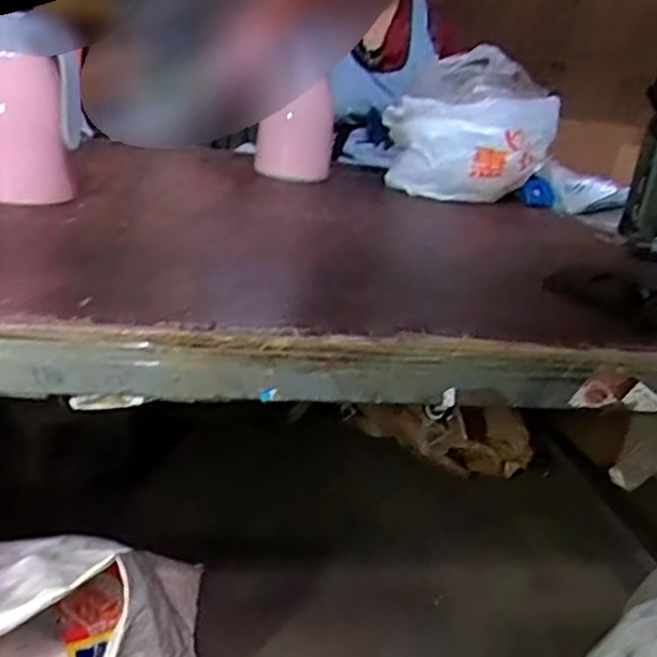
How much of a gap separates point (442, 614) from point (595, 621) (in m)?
0.26

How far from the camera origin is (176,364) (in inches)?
22.81

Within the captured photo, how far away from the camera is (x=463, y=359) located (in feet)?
2.06

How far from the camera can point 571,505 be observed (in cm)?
173.8

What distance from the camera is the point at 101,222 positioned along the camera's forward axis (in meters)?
0.87

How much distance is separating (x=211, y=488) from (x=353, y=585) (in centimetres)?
36.1

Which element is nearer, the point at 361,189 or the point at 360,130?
the point at 361,189

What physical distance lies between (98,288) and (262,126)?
694 millimetres

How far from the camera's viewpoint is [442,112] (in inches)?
51.24

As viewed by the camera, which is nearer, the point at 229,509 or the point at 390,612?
the point at 390,612

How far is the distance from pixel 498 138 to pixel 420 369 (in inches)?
26.61

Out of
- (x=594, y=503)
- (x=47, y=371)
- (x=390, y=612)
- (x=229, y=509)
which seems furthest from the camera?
(x=594, y=503)

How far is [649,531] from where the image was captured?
5.177 ft

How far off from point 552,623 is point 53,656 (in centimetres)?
80.0

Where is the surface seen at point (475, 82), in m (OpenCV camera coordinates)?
(0.260, -0.434, 1.231)

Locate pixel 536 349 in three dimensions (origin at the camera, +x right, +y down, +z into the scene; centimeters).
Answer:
(19.2, 2.0, 64.3)

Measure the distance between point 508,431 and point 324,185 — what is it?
0.78m

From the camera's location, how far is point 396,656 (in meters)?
1.22

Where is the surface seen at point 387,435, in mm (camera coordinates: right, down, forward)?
(150, 270, 1766)

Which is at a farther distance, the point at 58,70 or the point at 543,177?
the point at 543,177

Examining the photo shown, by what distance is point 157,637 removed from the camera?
2.932 feet

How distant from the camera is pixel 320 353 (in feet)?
1.98

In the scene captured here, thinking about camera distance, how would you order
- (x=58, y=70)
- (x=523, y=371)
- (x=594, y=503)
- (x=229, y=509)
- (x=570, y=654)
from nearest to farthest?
(x=523, y=371) → (x=58, y=70) → (x=570, y=654) → (x=229, y=509) → (x=594, y=503)
